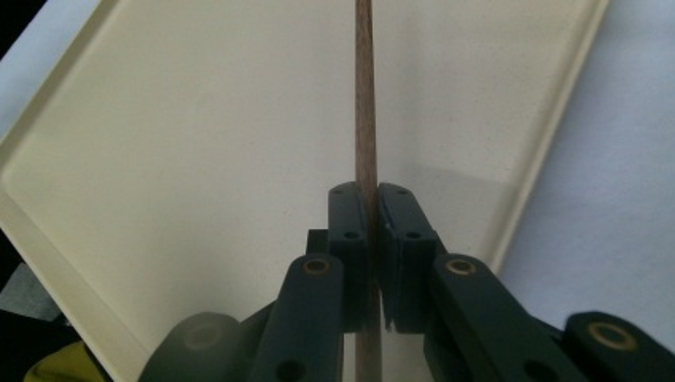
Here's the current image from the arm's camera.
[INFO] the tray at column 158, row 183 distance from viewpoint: 202 mm
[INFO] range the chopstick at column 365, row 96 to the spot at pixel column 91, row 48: 319 mm
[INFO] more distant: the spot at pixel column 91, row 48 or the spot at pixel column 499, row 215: The spot at pixel column 91, row 48
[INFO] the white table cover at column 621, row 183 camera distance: 109 mm
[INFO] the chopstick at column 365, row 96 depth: 112 mm
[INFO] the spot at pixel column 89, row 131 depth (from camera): 259 mm
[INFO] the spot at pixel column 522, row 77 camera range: 131 mm
